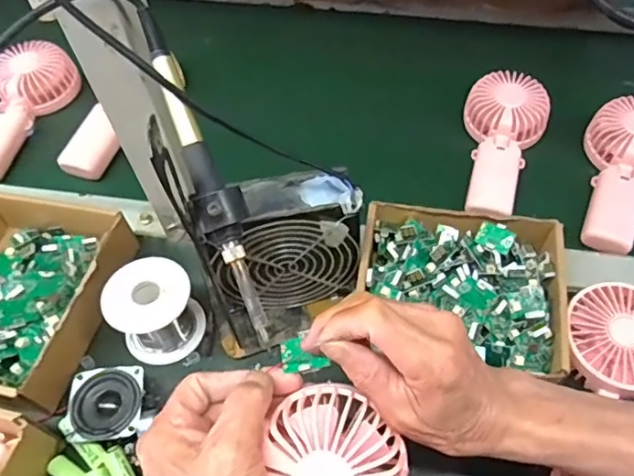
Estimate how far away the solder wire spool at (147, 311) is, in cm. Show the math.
Endpoints: (129, 263), (178, 361)
True size: about 9.0 cm
Size in pixels = sqrt((178 - 129)^2 + (361 - 263)^2) = 110 px
Focal length: about 550 px
Depth = focal length * true size / size in pixels = 550 * 9.0 / 110 = 45.0 cm
